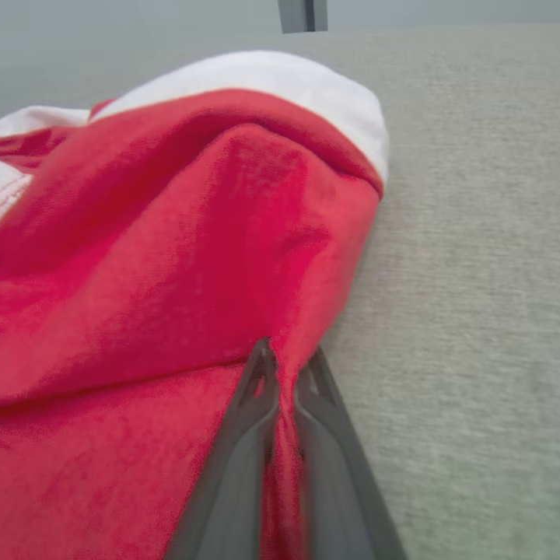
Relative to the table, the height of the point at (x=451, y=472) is 0.0 inches.
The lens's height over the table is 3.7 inches.
